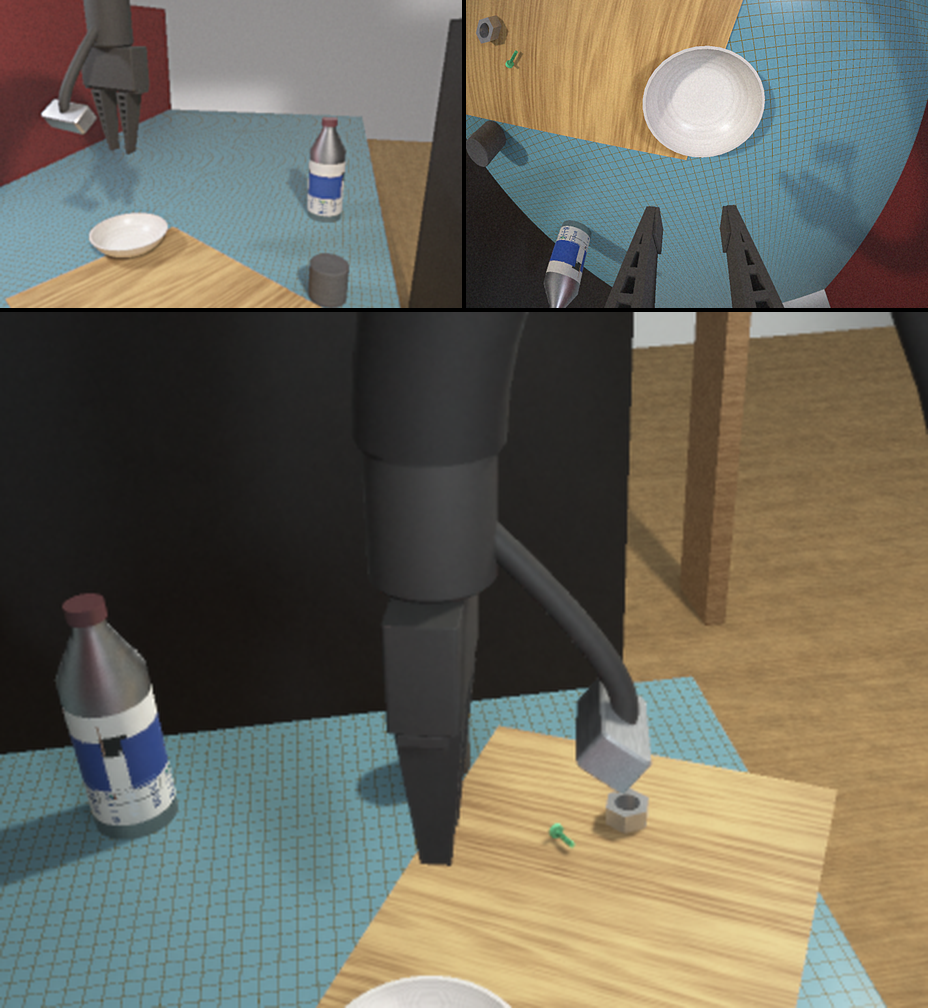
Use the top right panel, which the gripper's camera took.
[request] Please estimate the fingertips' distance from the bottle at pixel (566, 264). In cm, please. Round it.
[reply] 36 cm
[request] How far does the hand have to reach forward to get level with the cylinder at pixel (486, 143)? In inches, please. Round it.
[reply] 5 in
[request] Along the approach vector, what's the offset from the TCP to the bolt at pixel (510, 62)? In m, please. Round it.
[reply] 0.17 m
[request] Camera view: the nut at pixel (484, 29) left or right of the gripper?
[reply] Left
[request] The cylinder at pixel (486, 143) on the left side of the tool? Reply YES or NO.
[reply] YES
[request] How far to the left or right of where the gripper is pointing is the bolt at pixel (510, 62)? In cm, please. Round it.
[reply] 23 cm to the left
